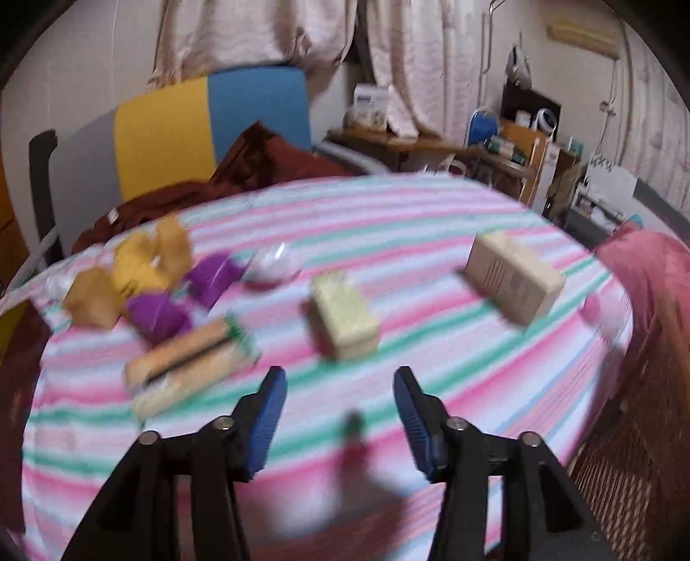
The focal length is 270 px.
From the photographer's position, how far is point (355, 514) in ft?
0.354

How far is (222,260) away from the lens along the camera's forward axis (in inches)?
9.24

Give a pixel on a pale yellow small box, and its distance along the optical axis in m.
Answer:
[345, 314], 0.180 m

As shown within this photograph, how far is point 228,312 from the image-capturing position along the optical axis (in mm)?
224

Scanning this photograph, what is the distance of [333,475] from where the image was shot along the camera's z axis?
125 millimetres

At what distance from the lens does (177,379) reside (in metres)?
0.146

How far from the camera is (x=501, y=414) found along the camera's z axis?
147mm

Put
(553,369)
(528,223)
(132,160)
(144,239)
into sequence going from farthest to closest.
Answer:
(132,160)
(528,223)
(144,239)
(553,369)

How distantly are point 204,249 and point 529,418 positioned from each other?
38.2 centimetres

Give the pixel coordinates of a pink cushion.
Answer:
(647, 276)

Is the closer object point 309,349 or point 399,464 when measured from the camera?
point 399,464

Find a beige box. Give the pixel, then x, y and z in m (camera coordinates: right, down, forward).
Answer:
(512,276), at (0.162, -0.023, 0.207)

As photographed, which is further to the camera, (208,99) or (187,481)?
(208,99)

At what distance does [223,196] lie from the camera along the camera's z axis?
1.713ft

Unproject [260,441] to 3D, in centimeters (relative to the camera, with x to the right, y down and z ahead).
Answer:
(-2.5, 4.6, 7.5)

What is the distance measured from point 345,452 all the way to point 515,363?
0.152 m

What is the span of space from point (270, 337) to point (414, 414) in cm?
14.2

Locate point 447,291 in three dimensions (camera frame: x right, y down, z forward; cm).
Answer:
(10.7, -1.0, 24.6)

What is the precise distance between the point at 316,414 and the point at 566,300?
313 mm

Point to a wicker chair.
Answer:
(625,474)

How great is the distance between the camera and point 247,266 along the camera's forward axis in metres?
0.234
